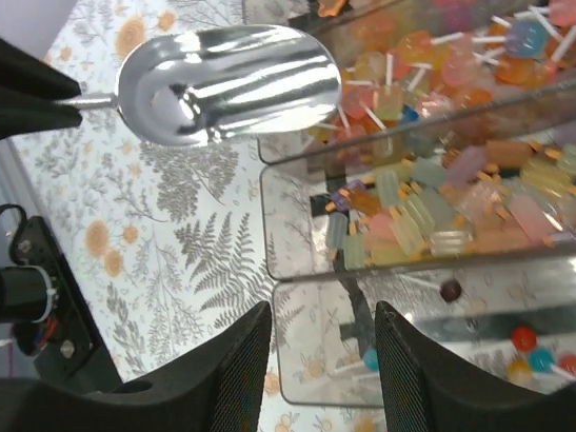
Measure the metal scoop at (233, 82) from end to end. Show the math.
Real size ≈ 13.1 cm
Edges: (74, 106), (336, 67)
Apparent size = sqrt((336 - 74)^2 + (106 - 67)^2) = 265 px
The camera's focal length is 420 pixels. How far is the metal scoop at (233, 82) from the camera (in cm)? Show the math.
Depth = focal length * real size / apparent size = 420 * 13.1 / 265 = 20.8 cm
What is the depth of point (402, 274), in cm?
29.0
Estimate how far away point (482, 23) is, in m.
0.266
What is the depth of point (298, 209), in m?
0.335
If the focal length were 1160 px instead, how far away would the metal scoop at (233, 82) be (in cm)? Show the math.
Depth = focal length * real size / apparent size = 1160 * 13.1 / 265 = 57.3 cm
